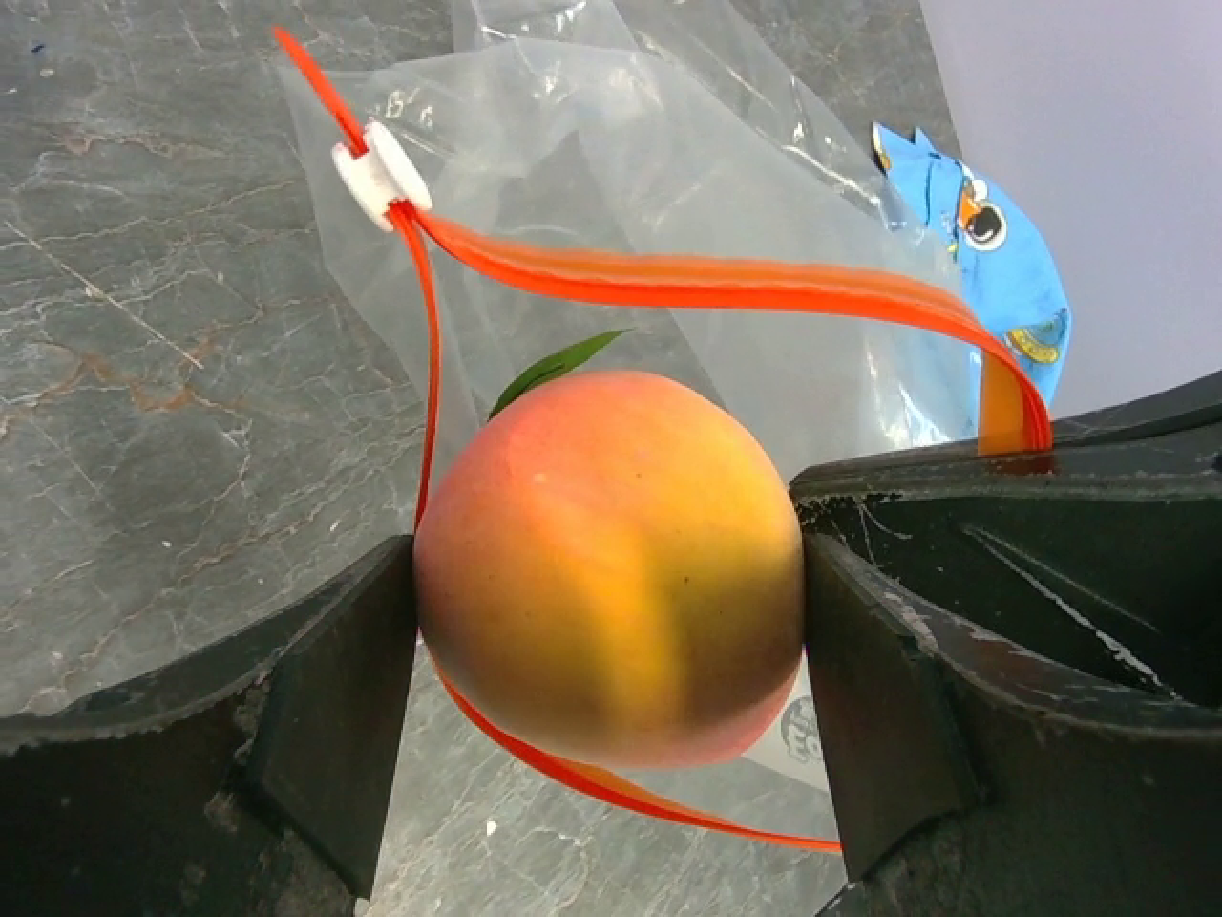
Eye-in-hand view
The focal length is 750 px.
Operator: Width of the peach please. In inches, please. No need to be exact. Tell me briefly.
Robot: About 3 inches across.
Operator: I'd like the distance from the camera to the bag at column 631, row 170. In inches, please. No need to be exact. Tell me briefly.
Robot: Depth: 14 inches.
Operator: The peach — depth in inches? No need to be exact. Tell me briefly.
Robot: Around 5 inches.
